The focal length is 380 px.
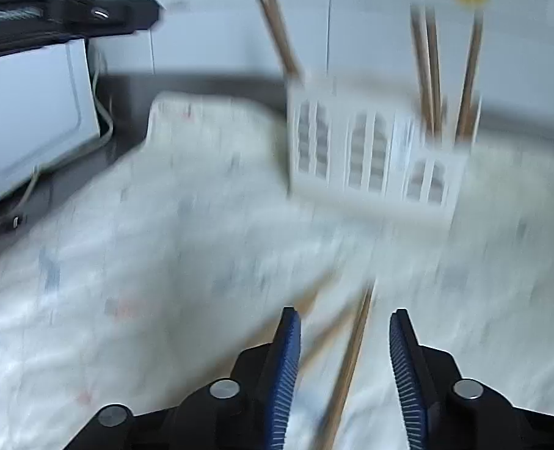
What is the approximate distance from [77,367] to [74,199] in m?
0.287

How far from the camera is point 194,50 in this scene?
1.820 feet

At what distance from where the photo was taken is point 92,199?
0.473 meters

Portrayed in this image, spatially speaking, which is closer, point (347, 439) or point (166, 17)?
point (347, 439)

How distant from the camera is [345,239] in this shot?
0.375 metres

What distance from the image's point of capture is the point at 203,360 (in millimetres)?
267

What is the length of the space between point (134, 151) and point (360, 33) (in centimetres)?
39.7

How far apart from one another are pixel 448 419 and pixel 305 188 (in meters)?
0.366

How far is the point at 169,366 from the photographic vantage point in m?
0.264

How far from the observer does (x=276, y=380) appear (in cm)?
8.5

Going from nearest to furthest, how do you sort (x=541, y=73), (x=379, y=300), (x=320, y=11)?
(x=379, y=300) < (x=541, y=73) < (x=320, y=11)

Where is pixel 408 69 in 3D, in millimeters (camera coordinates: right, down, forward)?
(159, -198, 423)

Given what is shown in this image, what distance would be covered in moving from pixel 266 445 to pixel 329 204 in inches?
14.09

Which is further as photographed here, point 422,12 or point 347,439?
point 422,12

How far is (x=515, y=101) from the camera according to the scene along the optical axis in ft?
1.224

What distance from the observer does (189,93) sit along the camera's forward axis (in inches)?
22.93

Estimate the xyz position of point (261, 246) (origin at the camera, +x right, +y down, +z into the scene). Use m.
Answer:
(-0.015, 0.022, 0.373)

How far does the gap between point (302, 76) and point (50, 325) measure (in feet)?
1.123

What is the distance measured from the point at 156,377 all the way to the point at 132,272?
12.5cm

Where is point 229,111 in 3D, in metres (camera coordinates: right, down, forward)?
(-0.074, -0.167, 0.539)

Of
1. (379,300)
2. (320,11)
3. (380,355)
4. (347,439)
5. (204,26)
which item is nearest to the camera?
(347,439)

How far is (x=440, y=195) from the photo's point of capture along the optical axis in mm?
346

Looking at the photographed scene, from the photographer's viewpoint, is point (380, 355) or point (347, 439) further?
point (380, 355)
